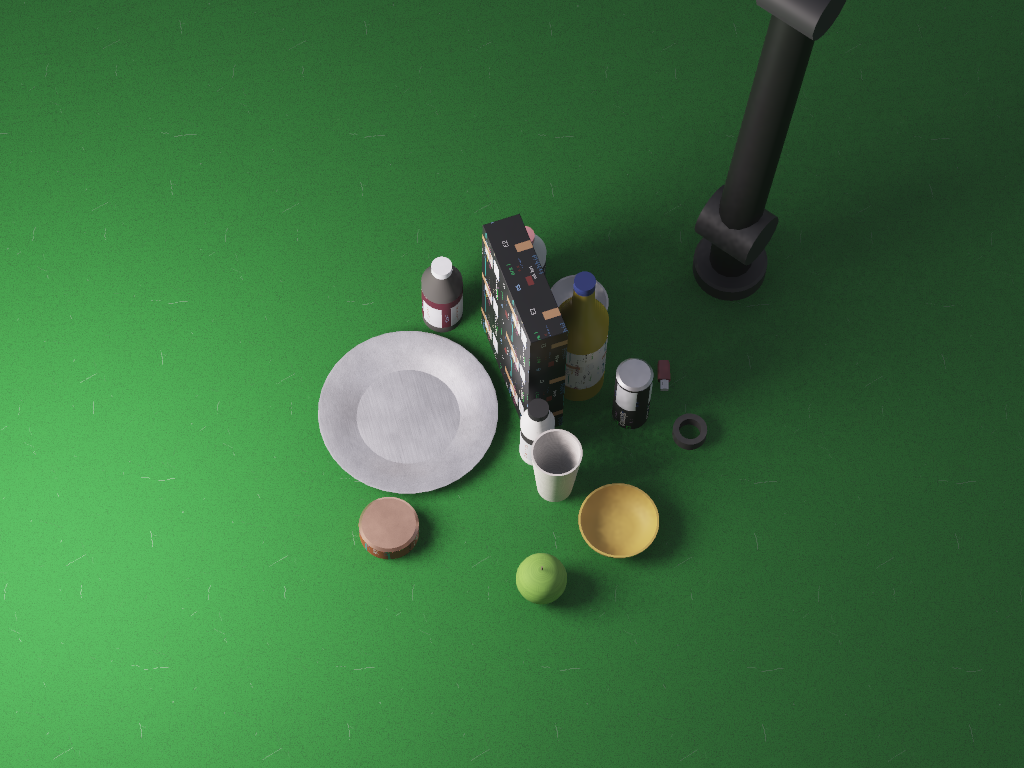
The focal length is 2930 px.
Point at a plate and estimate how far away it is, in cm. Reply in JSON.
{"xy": [408, 412], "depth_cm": 423.8}
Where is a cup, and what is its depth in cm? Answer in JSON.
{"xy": [556, 463], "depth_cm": 418.3}
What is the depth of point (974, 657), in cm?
408.8
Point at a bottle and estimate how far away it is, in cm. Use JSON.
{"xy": [442, 295], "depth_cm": 420.2}
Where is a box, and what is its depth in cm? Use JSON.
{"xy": [522, 317], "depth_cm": 397.6}
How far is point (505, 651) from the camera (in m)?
4.083
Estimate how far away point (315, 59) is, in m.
4.502
